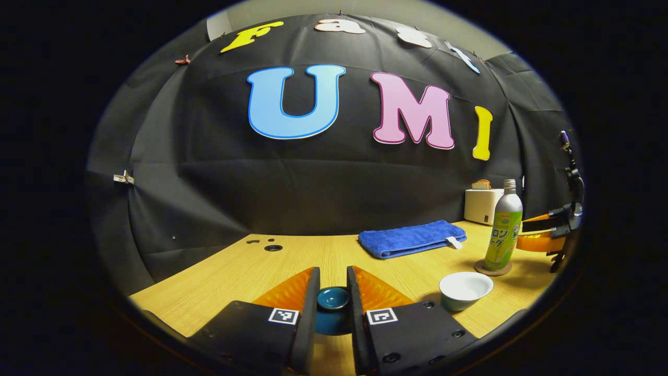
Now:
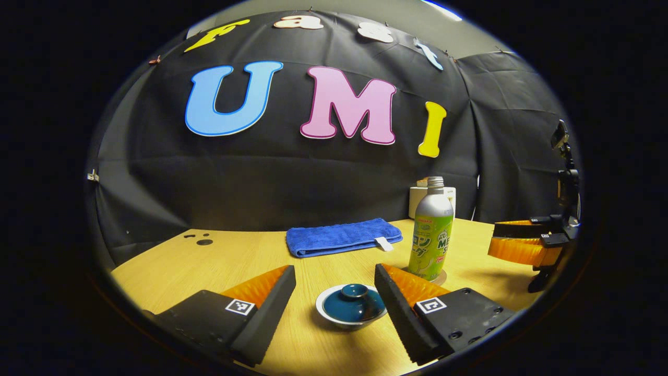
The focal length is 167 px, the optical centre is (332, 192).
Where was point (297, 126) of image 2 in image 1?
[370, 131]
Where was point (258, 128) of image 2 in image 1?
[329, 132]
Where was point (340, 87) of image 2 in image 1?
[403, 93]
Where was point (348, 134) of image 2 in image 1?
[416, 140]
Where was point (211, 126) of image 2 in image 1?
[281, 128]
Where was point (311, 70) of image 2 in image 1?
[374, 75]
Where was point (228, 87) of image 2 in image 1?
[293, 90]
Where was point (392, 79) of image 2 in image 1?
[443, 84]
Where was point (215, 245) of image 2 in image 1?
[287, 250]
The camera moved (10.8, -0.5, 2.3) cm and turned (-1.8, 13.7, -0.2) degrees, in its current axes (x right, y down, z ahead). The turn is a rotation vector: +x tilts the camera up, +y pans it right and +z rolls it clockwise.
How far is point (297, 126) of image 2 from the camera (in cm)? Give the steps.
Same point in image 1: (370, 131)
Lens distortion: too large to triangulate
Depth by eye ≈ 46.6 cm
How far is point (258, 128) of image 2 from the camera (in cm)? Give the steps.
Same point in image 1: (329, 132)
Lens distortion: too large to triangulate
Depth by eye ≈ 42.8 cm
